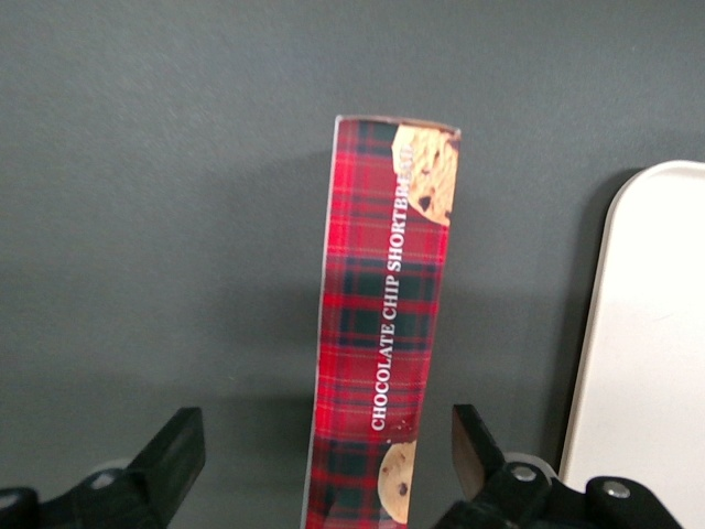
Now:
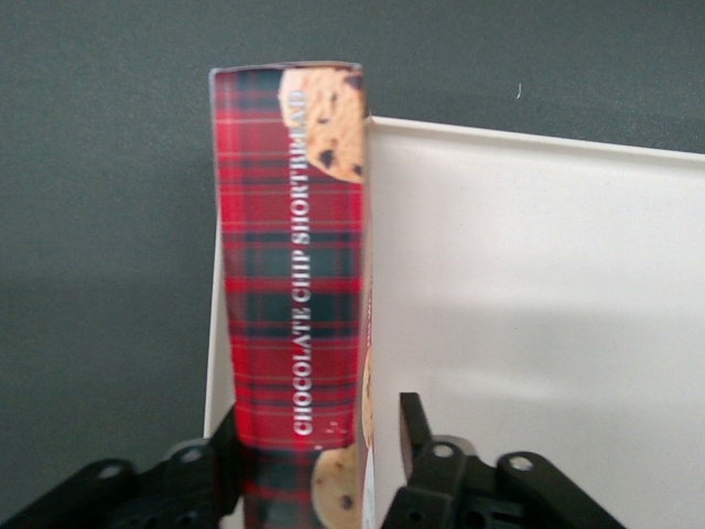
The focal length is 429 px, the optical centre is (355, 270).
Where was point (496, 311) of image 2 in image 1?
out of view
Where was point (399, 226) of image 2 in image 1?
out of view
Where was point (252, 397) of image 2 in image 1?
moved
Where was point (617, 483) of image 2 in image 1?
out of view
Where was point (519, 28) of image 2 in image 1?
out of view
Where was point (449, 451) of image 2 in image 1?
on the gripper
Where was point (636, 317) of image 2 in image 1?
out of view
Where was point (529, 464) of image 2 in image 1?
on the gripper
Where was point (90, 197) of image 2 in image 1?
[481, 240]
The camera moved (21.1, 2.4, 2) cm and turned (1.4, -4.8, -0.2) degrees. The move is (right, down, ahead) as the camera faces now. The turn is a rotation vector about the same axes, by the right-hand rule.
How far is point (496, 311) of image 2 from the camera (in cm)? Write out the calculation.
Match in image 1: out of view, so can't triangulate
Depth by eye ≈ 20.9 cm
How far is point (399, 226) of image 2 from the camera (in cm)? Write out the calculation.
Match in image 1: out of view, so can't triangulate
Depth by eye ≈ 20.2 cm
